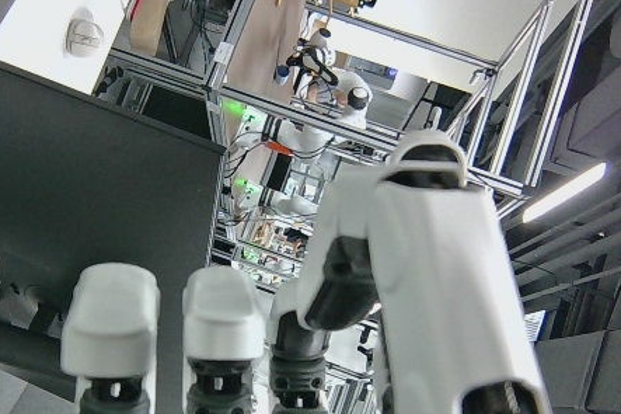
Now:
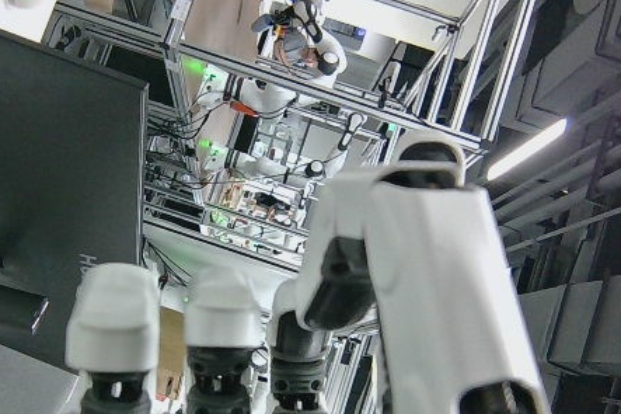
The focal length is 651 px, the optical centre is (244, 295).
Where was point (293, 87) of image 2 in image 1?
[328, 129]
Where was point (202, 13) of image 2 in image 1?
[245, 57]
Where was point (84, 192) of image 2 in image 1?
[151, 251]
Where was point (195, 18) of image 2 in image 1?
[238, 62]
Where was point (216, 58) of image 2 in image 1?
[255, 100]
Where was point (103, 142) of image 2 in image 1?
[175, 204]
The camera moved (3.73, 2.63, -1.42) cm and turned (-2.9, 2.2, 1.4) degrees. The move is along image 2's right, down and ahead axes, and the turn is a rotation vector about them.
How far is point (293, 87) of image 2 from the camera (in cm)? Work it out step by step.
In image 1: (328, 129)
Lens distortion: small
Corrected for the turn = (328, 129) rotated by (2.9, -2.2, -1.4) degrees = (299, 92)
Disparity in x = 299 − 293 = 6 px, too small to triangulate
Depth ≈ 233.5 cm
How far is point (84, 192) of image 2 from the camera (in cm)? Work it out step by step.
In image 1: (151, 251)
Lens distortion: small
Corrected for the turn = (151, 251) rotated by (2.9, -2.2, -1.4) degrees = (123, 220)
Disparity in x = 123 − 84 = 39 px
Pixels from centre = 123 − 244 = -121 px
Depth = (focal length × move right − pixels from centre × move ahead) / disparity = (651 × 3.73 − (-121) × (-1.42)) / 39 = (2428.23 − 171.82) / 39 = 2256.41 / 39 = 57.9 cm
